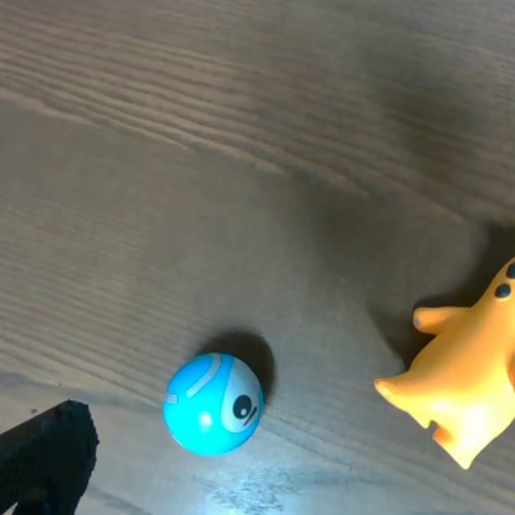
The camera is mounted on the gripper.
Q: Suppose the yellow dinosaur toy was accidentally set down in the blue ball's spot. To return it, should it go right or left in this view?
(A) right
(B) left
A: A
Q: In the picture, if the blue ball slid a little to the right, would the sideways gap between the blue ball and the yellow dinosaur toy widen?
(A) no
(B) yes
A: A
